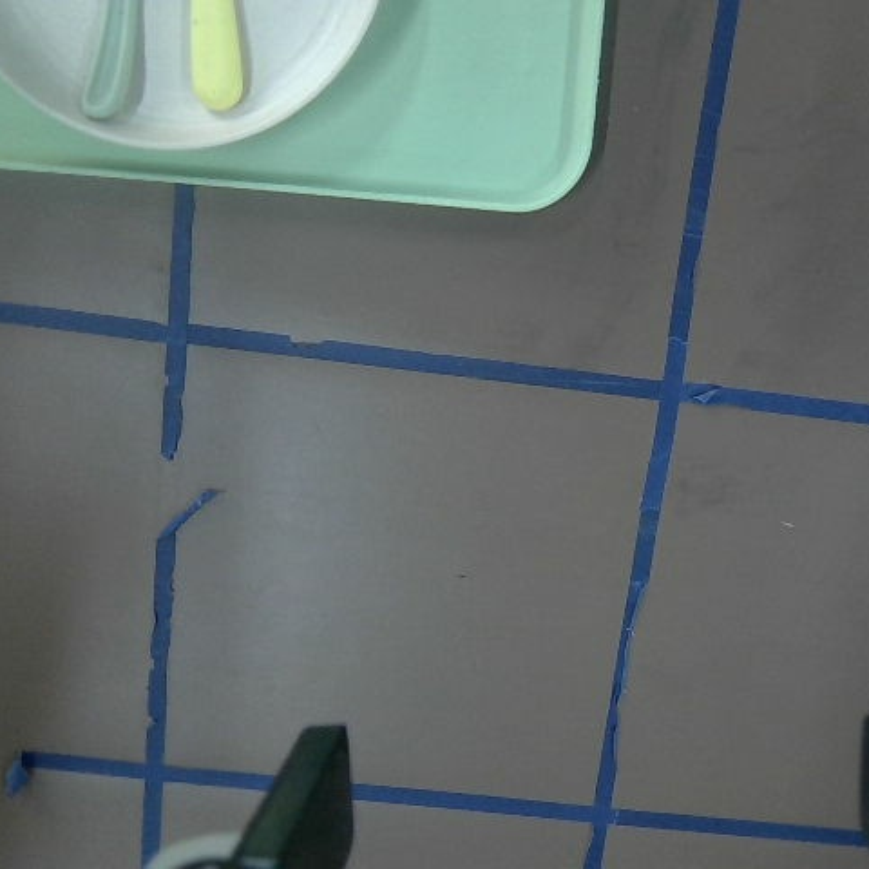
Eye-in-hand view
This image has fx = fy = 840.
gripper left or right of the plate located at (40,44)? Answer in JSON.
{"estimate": "right"}
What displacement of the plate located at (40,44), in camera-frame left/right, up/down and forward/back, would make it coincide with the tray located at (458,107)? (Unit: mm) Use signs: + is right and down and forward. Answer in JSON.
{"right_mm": 184, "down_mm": 22, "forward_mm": 17}
